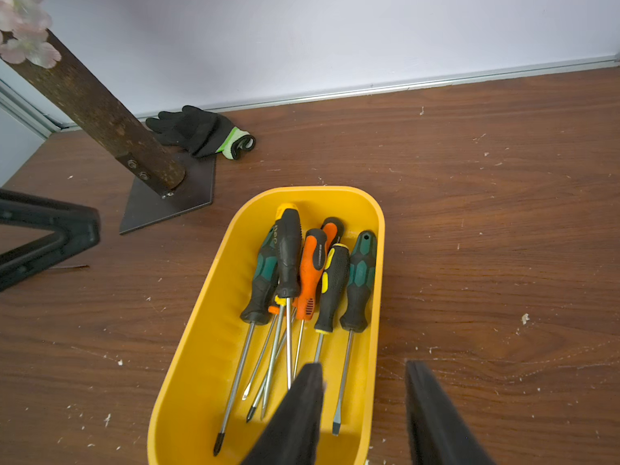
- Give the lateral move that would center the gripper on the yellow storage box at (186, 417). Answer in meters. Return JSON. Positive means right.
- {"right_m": -0.138}
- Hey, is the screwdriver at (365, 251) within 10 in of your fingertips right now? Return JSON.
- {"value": true}
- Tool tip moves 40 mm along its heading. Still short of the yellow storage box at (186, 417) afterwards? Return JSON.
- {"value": true}
